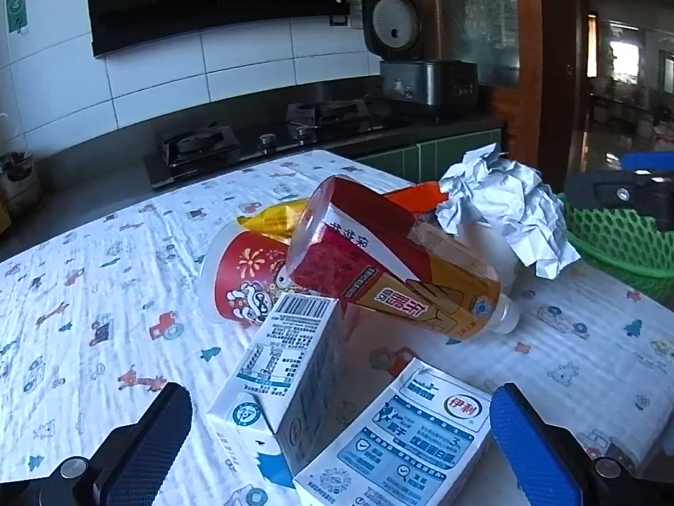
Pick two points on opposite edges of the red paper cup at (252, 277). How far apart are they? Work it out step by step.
Real size ≈ 7.1 cm
Edges: (234, 320), (269, 238)
Size in the image = sqrt((269 - 234)^2 + (320 - 238)^2) = 89 px
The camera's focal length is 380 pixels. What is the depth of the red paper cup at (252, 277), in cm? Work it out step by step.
Depth = focal length * real size / size in the image = 380 * 7.1 / 89 = 30.3 cm
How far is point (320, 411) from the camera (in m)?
0.231
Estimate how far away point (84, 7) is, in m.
0.756
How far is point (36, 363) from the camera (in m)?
0.303
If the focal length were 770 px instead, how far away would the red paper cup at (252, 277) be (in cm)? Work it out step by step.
Depth = focal length * real size / size in the image = 770 * 7.1 / 89 = 61.4 cm
